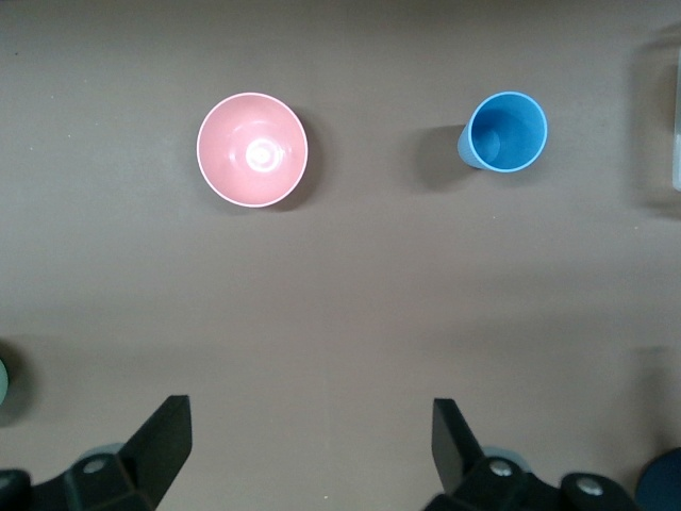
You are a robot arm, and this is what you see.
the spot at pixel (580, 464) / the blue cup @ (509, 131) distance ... 49cm
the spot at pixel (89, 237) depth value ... 57cm
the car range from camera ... not in this picture
